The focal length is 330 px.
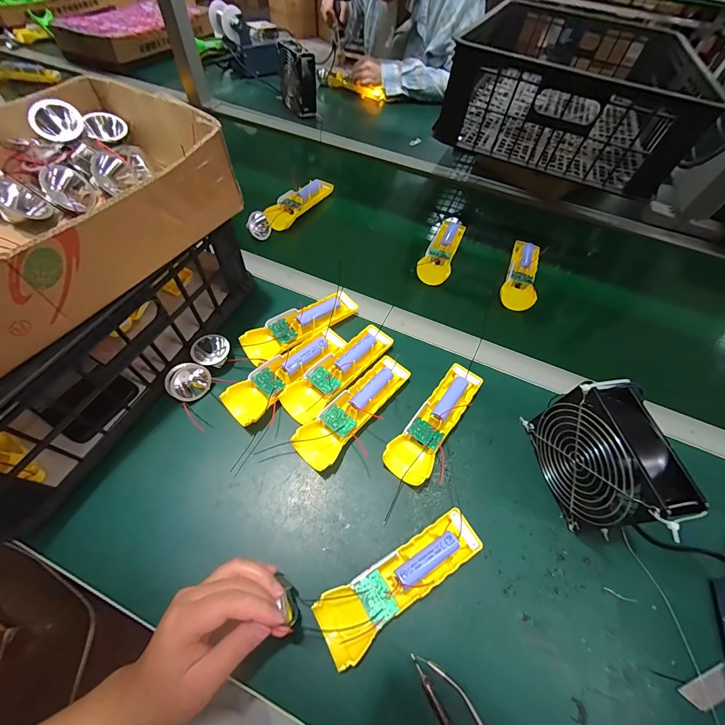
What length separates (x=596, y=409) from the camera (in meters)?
0.299

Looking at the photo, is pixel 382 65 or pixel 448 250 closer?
pixel 448 250

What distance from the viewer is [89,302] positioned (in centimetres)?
27.6

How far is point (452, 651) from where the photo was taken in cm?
28.6

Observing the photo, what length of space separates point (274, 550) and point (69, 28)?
1.326 m

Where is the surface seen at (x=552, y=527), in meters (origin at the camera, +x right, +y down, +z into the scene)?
(0.201, 0.174, 0.345)

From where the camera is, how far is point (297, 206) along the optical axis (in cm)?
58.8

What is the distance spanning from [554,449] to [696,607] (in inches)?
7.59

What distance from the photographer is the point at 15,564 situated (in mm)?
532

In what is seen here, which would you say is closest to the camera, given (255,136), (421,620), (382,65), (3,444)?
(421,620)

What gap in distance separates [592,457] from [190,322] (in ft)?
1.601

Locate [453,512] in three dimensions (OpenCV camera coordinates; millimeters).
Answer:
(94, 155, 337)

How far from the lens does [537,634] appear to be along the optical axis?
299mm

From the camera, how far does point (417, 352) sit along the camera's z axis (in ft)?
1.586

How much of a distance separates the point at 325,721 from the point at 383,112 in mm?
1188

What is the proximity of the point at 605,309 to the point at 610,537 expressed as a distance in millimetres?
701

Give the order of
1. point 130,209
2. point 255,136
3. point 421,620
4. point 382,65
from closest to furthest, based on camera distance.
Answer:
point 130,209 → point 421,620 → point 382,65 → point 255,136

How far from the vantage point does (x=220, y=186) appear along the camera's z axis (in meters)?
0.334

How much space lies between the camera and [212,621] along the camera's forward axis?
224 millimetres

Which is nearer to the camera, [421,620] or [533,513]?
[421,620]

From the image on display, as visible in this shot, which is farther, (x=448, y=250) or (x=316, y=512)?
(x=448, y=250)

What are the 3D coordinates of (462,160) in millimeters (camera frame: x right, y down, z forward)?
(230, -466, 754)

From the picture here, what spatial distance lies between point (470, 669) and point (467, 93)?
29.40 inches
